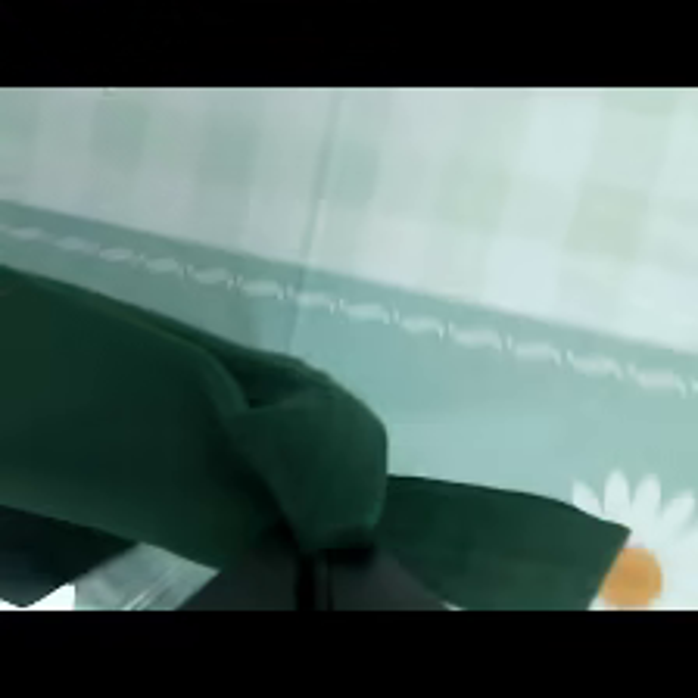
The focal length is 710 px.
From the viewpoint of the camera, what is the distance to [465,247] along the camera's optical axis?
43.4 cm

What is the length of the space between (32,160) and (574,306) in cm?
37.1

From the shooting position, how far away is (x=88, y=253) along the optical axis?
1.620ft

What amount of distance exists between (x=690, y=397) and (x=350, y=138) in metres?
0.25

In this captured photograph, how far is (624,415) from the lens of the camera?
0.42 metres

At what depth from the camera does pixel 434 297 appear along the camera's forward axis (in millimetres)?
441

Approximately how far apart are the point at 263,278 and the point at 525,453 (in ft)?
0.65

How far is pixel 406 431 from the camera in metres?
0.45

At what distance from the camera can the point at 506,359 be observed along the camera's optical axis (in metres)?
0.43

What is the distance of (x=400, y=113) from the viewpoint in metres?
0.43

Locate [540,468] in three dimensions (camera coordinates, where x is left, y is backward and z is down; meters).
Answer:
(-0.144, -0.433, 0.049)

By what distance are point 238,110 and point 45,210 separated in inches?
6.05

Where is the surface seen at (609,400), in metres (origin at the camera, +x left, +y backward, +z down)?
(-0.180, -0.420, 0.007)

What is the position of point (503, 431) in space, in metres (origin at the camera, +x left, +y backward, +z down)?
(-0.123, -0.437, 0.027)

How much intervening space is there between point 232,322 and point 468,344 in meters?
0.15

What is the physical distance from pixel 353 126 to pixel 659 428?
256 millimetres

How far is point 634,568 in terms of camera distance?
0.43 m

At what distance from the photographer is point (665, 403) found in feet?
1.36
